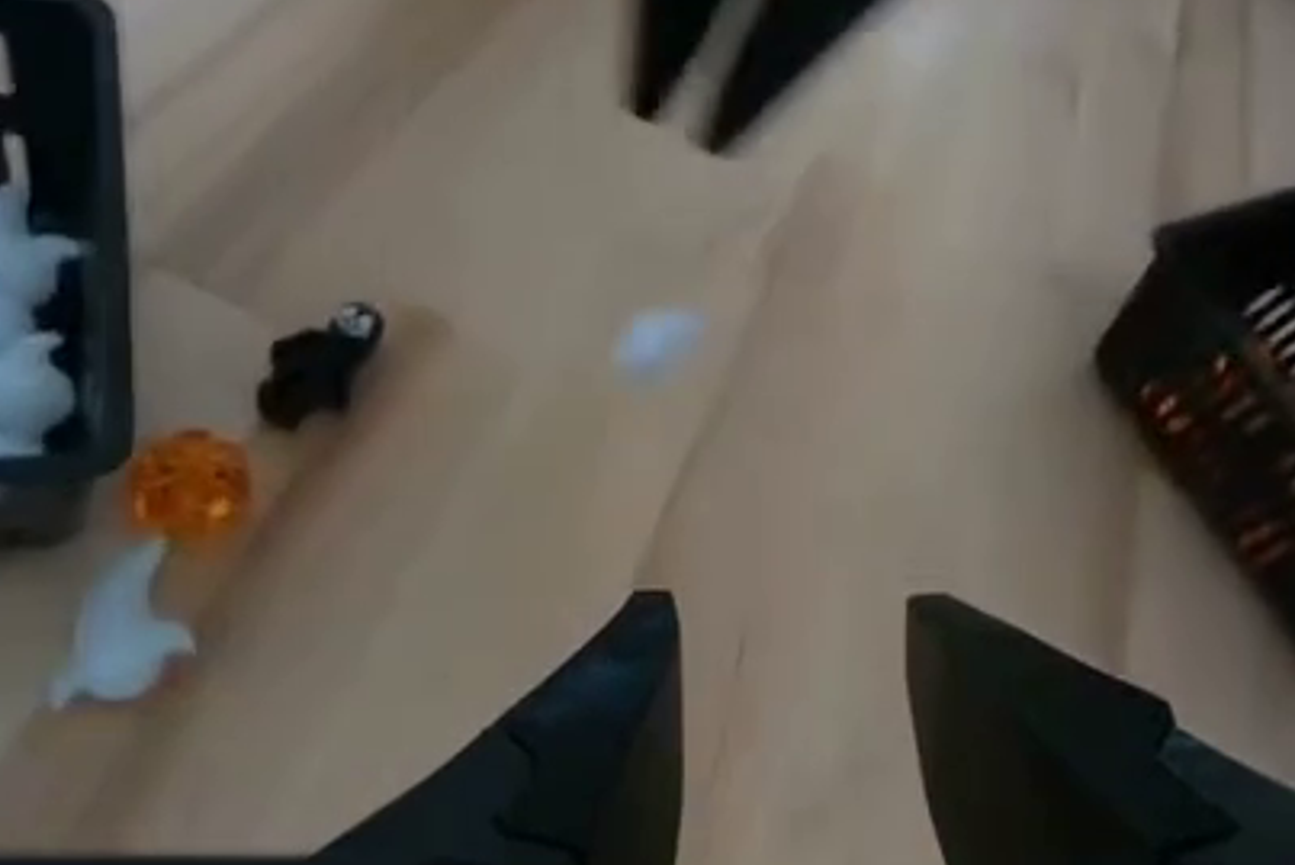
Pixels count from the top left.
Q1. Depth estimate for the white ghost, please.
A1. approximately 19.8 centimetres

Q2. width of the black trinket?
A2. approximately 2.1 centimetres

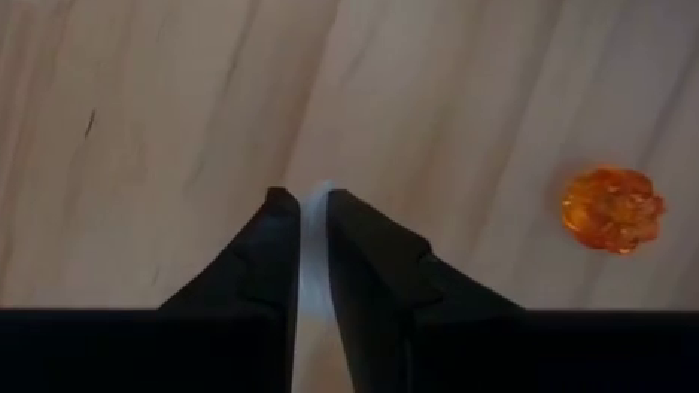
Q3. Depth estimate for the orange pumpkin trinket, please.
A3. approximately 12.5 centimetres

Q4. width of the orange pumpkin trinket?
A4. approximately 2.5 centimetres

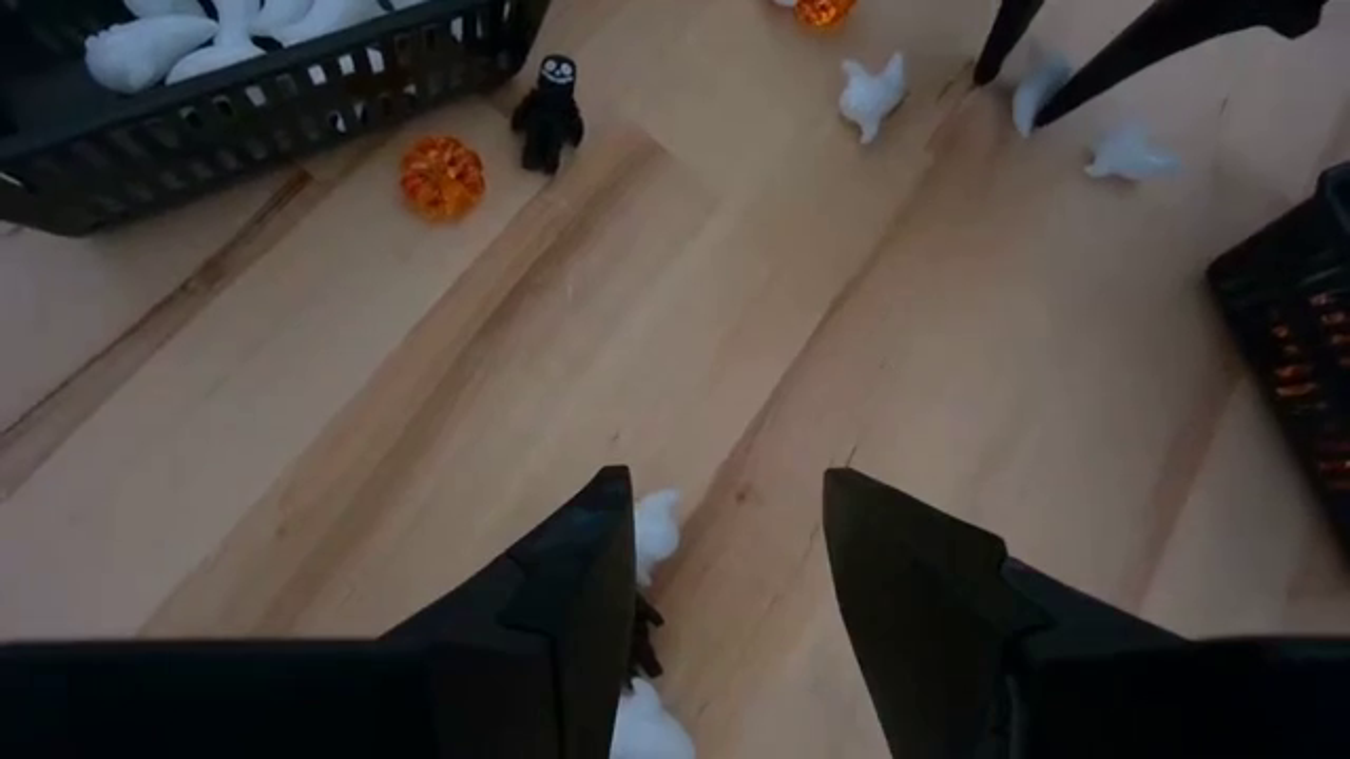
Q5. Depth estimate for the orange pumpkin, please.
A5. approximately 19.1 centimetres

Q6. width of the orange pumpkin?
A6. approximately 2.3 centimetres

